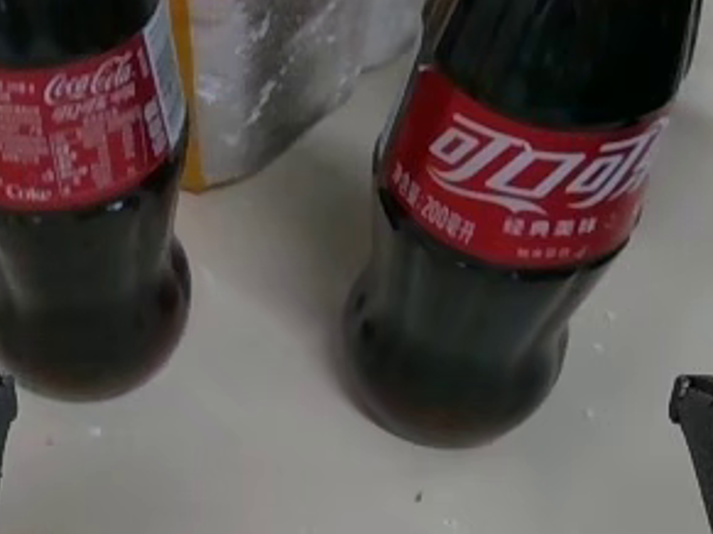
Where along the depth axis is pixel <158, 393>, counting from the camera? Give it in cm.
24.0
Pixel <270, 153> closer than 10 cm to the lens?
no
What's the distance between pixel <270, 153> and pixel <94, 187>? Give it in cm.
11.3
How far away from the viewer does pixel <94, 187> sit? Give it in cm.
17.6
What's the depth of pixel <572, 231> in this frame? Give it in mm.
181
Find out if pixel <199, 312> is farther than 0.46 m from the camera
no
